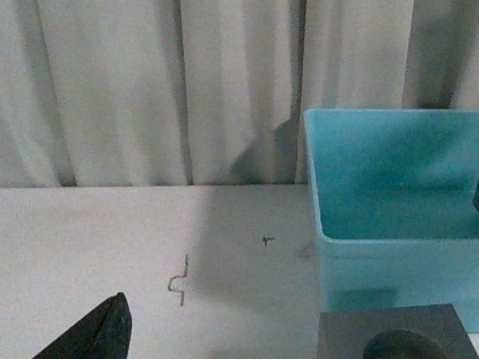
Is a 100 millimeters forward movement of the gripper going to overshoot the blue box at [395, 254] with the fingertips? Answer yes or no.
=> no
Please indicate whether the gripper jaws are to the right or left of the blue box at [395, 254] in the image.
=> left
